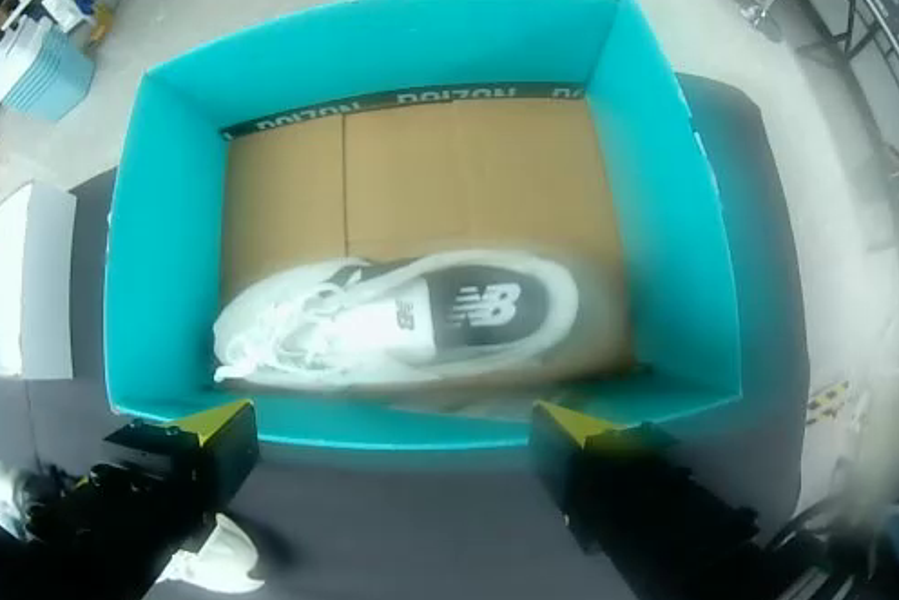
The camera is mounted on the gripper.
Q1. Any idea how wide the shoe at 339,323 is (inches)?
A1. Approximately 3.2 in.

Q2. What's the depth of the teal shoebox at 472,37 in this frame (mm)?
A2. Approximately 259 mm.

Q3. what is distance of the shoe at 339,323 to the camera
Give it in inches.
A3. Approximately 9.9 in.

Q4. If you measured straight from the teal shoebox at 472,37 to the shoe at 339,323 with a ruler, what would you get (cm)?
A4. Approximately 24.0 cm.

